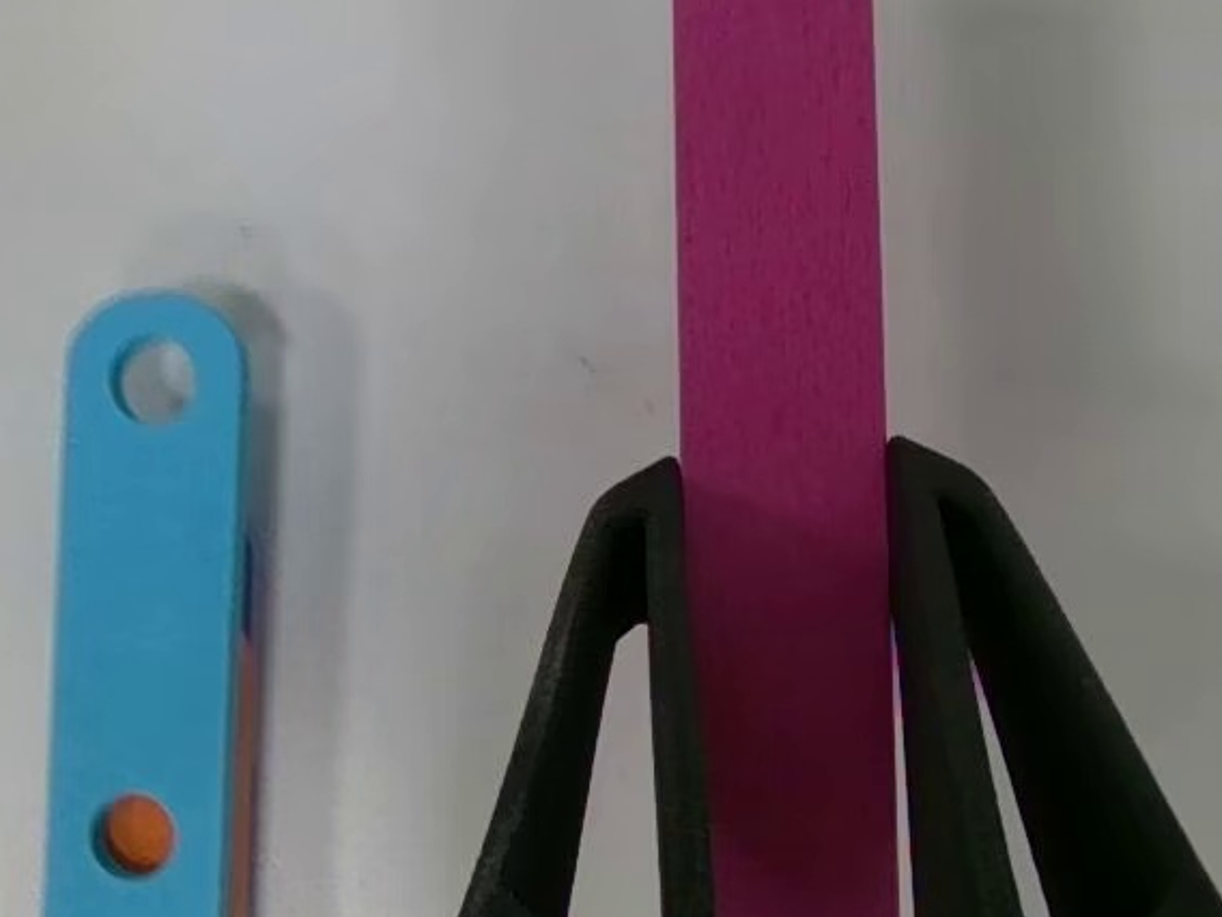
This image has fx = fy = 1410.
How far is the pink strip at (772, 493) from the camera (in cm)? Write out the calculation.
True span ≈ 1.8 cm
Edges: (686, 496), (884, 491)
Span in pixels = √((884 - 686)² + (496 - 491)²) = 198 px
Depth = focal length · true span / span in pixels = 1410 · 1.8 / 198 = 12.8 cm
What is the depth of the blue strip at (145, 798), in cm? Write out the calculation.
True span ≈ 2.0 cm
Edges: (51, 794), (231, 803)
Span in pixels = √((231 - 51)² + (803 - 794)²) = 180 px
Depth = focal length · true span / span in pixels = 1410 · 2.0 / 180 = 15.7 cm
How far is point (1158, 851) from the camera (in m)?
0.09
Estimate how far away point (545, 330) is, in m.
0.16
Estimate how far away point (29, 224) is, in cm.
16.7
